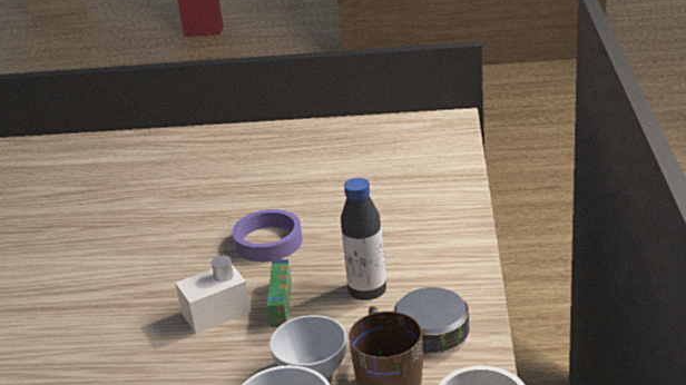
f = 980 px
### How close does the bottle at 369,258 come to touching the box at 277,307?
0.071 m

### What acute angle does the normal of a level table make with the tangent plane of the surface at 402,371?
2°

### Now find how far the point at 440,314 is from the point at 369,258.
0.115 m

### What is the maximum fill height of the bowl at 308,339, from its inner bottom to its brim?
0.041 m

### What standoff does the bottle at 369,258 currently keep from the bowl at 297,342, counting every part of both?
0.092 m

